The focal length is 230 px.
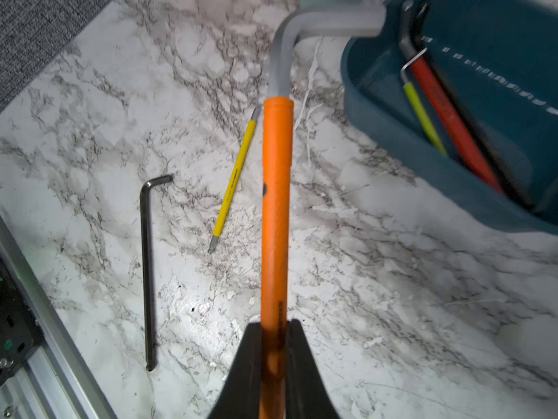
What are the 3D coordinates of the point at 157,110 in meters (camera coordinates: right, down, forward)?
(-0.172, -0.130, 0.325)

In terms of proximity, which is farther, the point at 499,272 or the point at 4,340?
the point at 4,340

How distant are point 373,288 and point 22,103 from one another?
577 mm

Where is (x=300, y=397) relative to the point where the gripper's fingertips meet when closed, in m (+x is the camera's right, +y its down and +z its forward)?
(0.007, -0.004, -0.035)

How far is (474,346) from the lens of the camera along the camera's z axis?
0.709 ft

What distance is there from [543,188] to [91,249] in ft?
1.65

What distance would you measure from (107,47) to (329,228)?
43.8cm

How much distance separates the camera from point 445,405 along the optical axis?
0.21 meters

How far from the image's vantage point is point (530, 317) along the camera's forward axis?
215 mm

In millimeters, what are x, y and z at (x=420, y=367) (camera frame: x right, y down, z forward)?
(128, 134, 218)

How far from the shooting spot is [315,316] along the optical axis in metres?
0.24

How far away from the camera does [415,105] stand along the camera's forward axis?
26.2cm

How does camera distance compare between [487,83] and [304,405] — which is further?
[487,83]

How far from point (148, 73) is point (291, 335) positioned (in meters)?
0.40

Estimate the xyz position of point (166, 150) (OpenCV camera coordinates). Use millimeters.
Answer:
(-151, -74, 308)

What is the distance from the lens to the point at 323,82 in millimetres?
299

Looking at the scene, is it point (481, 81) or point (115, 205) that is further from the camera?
point (115, 205)

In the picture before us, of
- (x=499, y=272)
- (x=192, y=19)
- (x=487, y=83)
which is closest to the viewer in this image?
(x=499, y=272)

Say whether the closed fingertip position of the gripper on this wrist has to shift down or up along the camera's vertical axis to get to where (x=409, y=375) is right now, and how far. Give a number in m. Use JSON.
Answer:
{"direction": "down", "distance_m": 0.091}

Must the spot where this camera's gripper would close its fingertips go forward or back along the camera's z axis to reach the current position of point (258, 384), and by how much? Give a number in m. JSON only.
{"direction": "back", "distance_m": 0.030}

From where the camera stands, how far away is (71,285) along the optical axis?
0.28 metres

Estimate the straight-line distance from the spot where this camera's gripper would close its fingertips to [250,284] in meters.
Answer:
0.16

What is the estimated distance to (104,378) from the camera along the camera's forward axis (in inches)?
10.00

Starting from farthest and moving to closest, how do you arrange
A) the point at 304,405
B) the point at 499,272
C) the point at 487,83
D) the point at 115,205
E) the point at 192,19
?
the point at 192,19, the point at 115,205, the point at 487,83, the point at 499,272, the point at 304,405

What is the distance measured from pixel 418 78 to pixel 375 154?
0.09m

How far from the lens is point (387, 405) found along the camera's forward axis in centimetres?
21.5

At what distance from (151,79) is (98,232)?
8.47 inches
